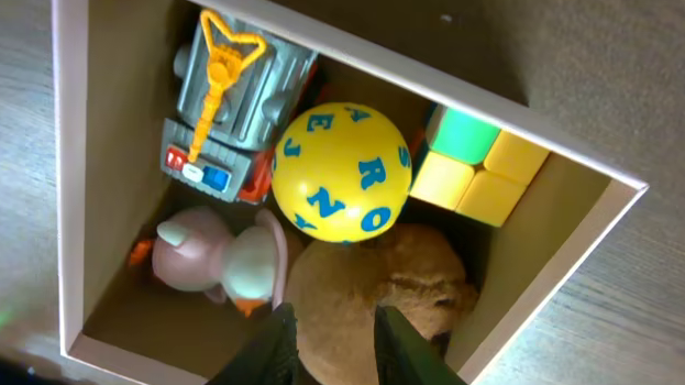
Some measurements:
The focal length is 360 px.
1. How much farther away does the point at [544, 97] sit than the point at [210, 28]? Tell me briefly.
Estimated 6.9 cm.
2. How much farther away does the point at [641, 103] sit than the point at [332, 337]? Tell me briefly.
Estimated 3.2 cm.
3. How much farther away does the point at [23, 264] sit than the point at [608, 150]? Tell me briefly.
Estimated 9.4 cm.
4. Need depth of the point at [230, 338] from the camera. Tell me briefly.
Looks like 21.3 cm.
